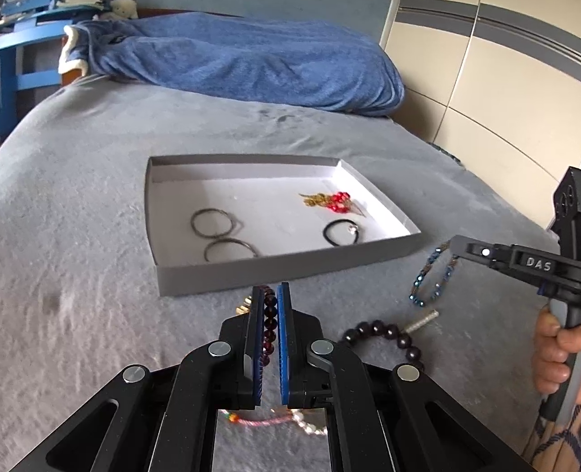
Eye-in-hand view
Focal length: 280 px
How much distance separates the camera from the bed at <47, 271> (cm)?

I'd say 17.1 cm.

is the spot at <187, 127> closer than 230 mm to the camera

no

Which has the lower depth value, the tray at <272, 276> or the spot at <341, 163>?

The tray at <272, 276> is in front.

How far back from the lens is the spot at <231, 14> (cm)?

127.1 cm or so.

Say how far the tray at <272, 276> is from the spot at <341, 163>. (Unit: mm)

Roughly 262 mm.

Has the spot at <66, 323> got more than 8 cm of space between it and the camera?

yes

